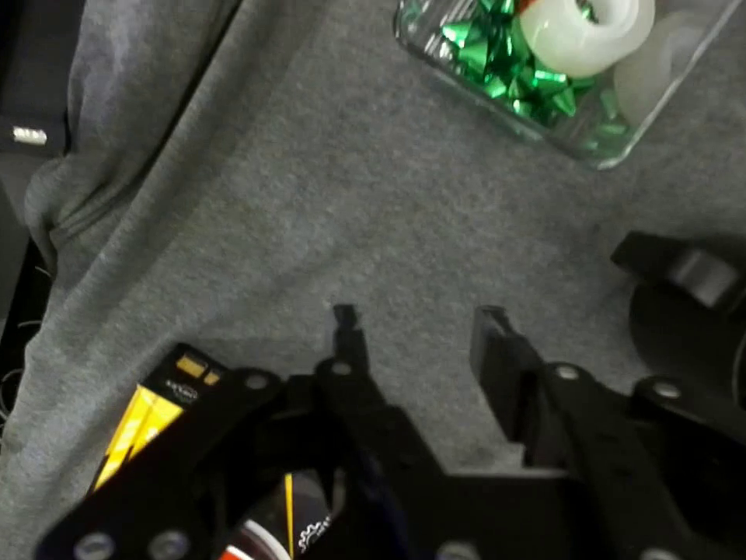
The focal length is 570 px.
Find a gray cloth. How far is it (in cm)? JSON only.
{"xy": [290, 234], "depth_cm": 31.5}
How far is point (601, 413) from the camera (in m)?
0.10
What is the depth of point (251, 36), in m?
0.28
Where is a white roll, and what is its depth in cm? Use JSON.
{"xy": [588, 45], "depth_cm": 24.5}
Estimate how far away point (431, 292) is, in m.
0.32
